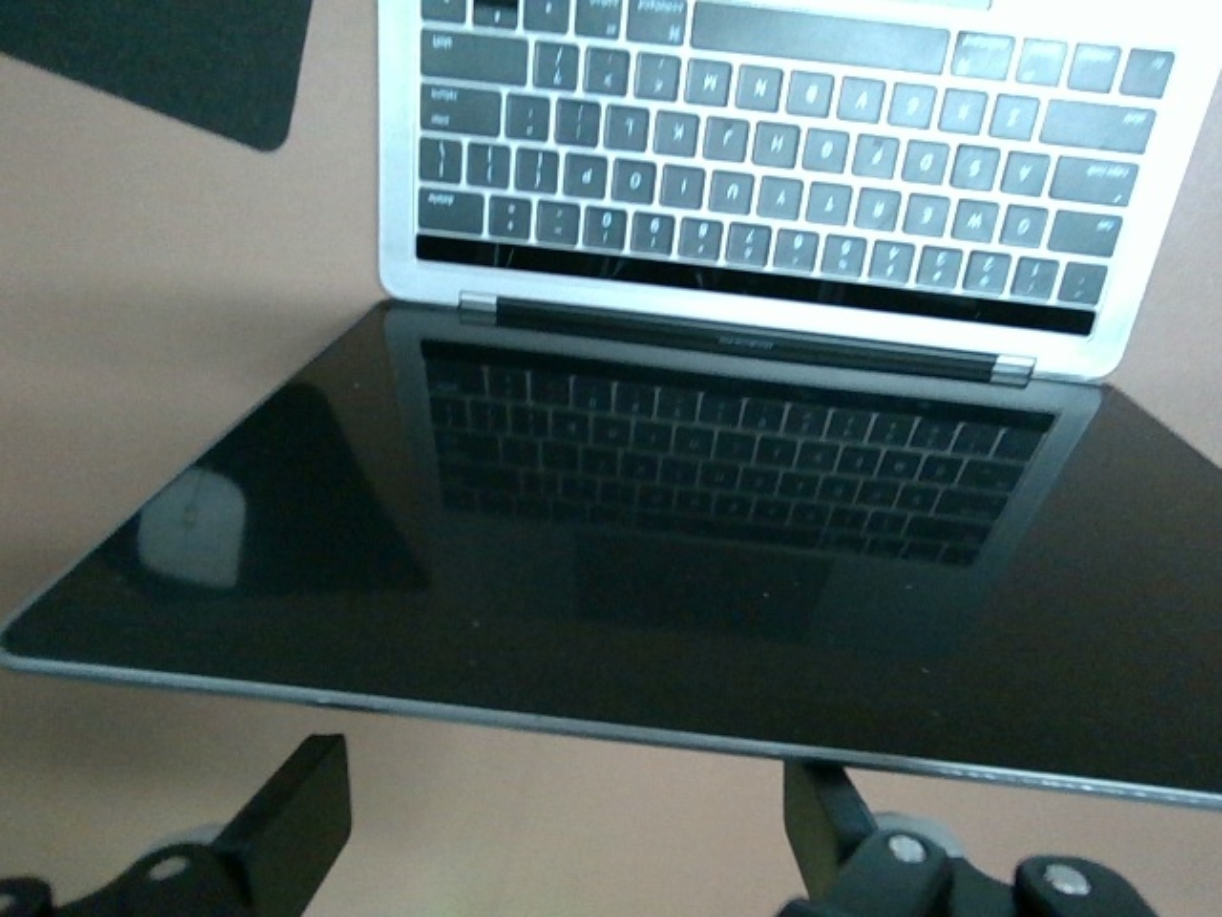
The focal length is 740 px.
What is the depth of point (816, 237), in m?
0.29
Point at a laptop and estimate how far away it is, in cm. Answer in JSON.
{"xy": [919, 180], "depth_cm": 27.8}
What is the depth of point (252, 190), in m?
0.30
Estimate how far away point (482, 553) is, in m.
0.17
